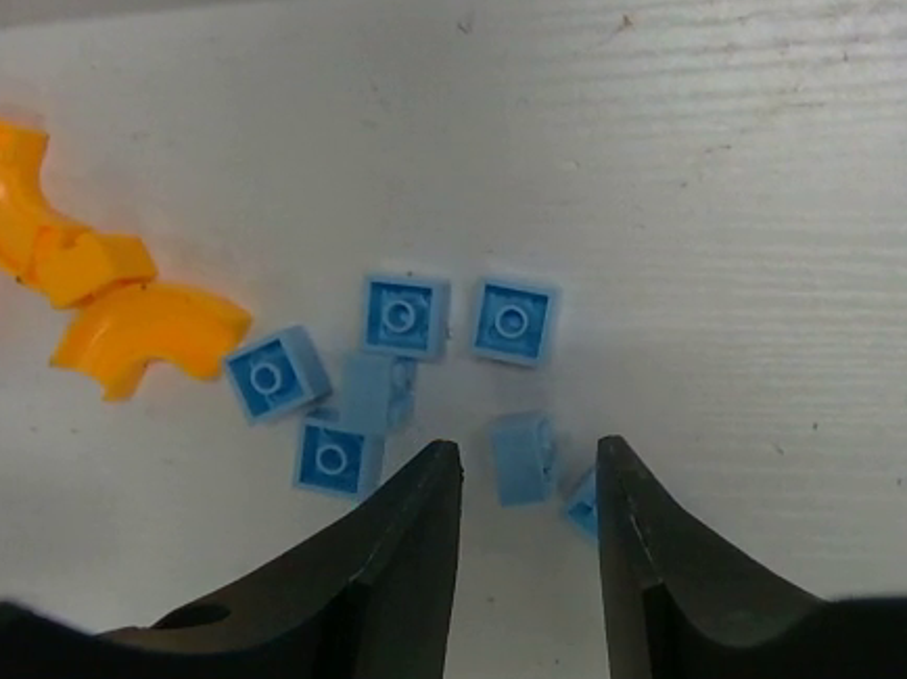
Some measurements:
Prompt: To help someone find the orange curved lego at (141,322), should I tell them to look left of the blue lego at (281,375) in the image?
Response: Yes

Prompt: Compared with the right side of the image, does the left side show more or less of the orange curved lego at (141,322)?
Response: More

